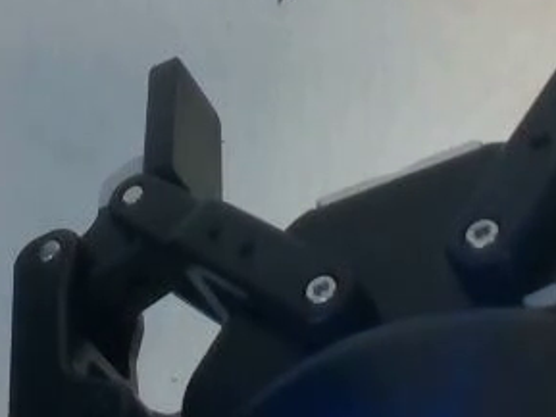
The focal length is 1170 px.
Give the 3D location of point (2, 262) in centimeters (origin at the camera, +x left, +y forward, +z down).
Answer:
(11.3, 47.7, 2.2)

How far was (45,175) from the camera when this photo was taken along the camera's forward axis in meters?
0.442

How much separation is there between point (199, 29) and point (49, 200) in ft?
0.339

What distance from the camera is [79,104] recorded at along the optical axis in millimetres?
418

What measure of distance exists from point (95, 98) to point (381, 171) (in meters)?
0.108

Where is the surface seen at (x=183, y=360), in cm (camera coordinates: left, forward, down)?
(4.1, 51.5, 6.7)

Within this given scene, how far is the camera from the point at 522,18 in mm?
383

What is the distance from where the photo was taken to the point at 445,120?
414 millimetres

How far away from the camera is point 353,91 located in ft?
1.334

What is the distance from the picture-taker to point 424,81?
1.321 ft

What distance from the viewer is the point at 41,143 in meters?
0.431

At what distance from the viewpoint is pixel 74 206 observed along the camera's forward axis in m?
0.452

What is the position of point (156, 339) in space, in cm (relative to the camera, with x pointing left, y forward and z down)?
(5.2, 50.7, 5.7)

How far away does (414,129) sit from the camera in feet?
1.369
